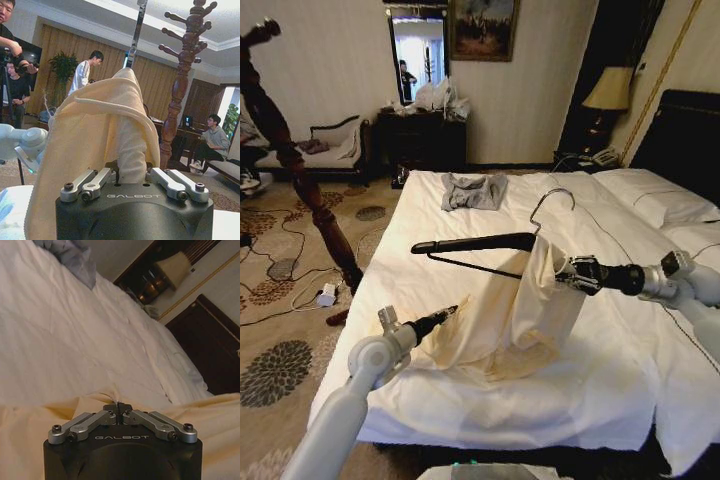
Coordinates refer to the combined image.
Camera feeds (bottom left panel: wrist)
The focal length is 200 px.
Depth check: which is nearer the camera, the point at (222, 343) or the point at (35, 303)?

the point at (35, 303)

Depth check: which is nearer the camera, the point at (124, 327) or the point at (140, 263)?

the point at (124, 327)

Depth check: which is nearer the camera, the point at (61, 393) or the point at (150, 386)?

the point at (61, 393)

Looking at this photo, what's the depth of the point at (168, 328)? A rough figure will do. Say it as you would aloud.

two hundred forty-three centimetres

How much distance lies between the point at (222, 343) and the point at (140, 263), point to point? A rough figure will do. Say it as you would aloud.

two hundred thirty centimetres

